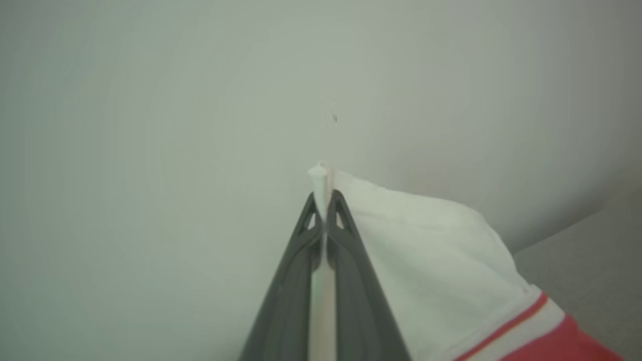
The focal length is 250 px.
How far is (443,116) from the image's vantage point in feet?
1.20

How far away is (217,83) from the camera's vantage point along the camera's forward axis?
297 millimetres

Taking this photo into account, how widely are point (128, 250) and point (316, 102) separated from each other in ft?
1.18

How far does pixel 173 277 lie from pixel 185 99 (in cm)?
28.2

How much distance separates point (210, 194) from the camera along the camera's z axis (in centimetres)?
34.8

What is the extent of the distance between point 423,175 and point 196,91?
13.85 inches

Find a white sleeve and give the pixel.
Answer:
[432,260]

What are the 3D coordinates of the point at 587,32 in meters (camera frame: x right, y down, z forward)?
(0.416, -0.250, 0.351)

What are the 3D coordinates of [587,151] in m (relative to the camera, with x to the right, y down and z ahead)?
(0.513, -0.077, 0.444)

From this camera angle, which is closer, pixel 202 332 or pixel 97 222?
pixel 97 222

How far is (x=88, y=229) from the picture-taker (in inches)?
13.20

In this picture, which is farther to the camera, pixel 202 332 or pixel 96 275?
pixel 202 332

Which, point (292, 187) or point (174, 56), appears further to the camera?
point (292, 187)

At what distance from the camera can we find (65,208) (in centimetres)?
31.9

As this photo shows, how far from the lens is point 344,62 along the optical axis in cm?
31.2

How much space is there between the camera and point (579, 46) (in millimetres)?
358

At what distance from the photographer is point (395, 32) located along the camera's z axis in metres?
0.31

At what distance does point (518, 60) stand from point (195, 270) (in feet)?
1.97
